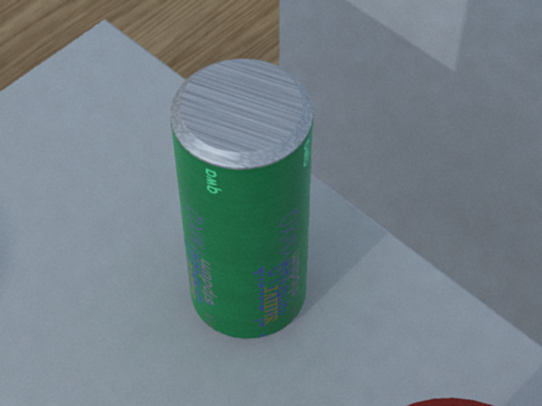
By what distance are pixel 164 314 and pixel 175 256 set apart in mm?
31

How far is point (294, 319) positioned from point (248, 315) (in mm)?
31

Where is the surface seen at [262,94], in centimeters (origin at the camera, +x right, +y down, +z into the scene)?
(-0.3, -4.0, 43.6)

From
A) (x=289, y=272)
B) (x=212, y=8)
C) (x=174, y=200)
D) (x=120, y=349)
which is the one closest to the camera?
(x=289, y=272)

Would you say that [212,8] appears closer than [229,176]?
No

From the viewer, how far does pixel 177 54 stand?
1799mm

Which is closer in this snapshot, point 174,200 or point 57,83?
point 174,200

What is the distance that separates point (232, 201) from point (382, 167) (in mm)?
405

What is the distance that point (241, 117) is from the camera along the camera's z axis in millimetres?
430

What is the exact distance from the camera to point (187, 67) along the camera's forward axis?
5.851 ft

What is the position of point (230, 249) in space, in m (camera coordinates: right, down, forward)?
(-0.016, 0.019, 0.465)

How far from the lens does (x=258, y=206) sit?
0.44 meters

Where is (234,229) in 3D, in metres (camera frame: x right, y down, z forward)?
(-0.014, 0.010, 0.453)

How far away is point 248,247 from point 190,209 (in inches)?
1.08

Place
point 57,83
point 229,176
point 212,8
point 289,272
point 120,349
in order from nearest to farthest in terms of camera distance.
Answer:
1. point 229,176
2. point 289,272
3. point 120,349
4. point 57,83
5. point 212,8

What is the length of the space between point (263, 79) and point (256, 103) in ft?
0.04

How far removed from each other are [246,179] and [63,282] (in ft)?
0.51

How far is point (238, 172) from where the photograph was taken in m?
0.42

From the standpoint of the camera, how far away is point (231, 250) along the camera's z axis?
46.6 centimetres

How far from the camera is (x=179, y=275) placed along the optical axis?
1.798ft

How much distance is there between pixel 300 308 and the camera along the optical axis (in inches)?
20.83

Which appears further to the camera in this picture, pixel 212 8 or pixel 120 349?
pixel 212 8

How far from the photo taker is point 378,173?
841 mm
